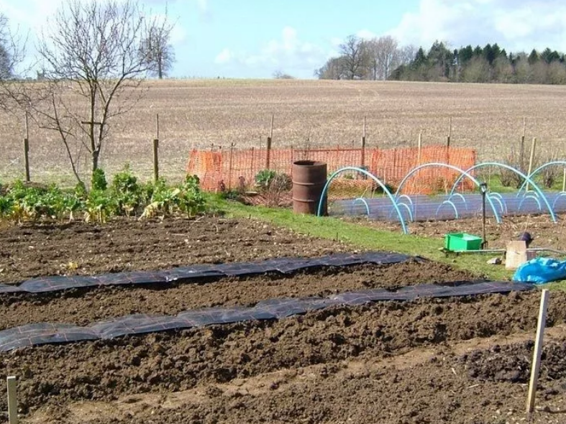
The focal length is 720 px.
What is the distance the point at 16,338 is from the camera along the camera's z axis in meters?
6.02

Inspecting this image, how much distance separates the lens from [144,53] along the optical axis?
15053 millimetres

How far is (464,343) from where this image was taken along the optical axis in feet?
21.3

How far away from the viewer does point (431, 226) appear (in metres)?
12.2

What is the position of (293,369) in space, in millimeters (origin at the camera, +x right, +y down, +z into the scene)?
(81, 1269, 5776)

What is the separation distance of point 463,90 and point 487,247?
57.0 metres

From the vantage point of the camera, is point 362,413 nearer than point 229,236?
Yes

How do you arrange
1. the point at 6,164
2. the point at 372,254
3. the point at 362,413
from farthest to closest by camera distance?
1. the point at 6,164
2. the point at 372,254
3. the point at 362,413

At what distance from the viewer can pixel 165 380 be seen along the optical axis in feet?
18.0

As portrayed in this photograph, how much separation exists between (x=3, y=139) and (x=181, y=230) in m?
16.3

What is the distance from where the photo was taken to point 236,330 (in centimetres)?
645

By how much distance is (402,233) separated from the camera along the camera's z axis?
11.5m

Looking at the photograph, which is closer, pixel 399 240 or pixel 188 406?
pixel 188 406

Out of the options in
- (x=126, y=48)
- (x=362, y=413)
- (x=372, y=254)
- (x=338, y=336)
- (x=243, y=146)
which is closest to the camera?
(x=362, y=413)

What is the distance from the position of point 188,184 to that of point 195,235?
2.00m

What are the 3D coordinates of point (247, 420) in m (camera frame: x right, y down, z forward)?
(-0.24, 1.41, 4.80)

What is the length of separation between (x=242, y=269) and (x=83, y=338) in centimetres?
272

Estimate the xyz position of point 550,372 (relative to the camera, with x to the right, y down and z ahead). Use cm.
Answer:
(208, 125, 565)

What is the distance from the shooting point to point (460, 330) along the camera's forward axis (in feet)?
22.0

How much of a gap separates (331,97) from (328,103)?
18.2 ft

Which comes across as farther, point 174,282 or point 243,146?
point 243,146

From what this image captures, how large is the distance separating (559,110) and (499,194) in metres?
34.0

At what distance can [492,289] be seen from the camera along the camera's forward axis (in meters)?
7.93
